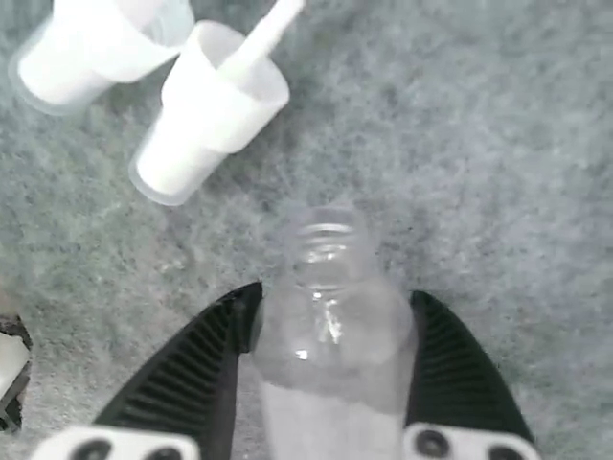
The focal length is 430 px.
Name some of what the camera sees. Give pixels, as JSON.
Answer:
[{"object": "uncapped bottle", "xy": [330, 350]}]

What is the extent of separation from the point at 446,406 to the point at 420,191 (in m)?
0.052

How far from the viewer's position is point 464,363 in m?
0.097

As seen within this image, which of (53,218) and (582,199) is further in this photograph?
(53,218)

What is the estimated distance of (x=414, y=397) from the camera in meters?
0.090

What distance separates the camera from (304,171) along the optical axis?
11.6 centimetres

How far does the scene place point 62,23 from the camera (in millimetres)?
88

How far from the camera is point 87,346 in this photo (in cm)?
16.7

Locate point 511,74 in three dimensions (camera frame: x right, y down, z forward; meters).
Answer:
(0.043, -0.034, 0.095)

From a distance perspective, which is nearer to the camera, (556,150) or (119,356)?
(556,150)

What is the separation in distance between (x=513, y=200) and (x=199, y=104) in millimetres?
78

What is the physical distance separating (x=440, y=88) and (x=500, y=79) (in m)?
0.013

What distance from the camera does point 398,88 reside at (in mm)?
102

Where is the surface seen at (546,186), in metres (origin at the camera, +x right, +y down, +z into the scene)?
(0.056, -0.011, 0.105)

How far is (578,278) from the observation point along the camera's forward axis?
0.369 ft

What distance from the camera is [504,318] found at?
0.403 feet

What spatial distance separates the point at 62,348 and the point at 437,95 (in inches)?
6.52

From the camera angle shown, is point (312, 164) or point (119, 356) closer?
point (312, 164)
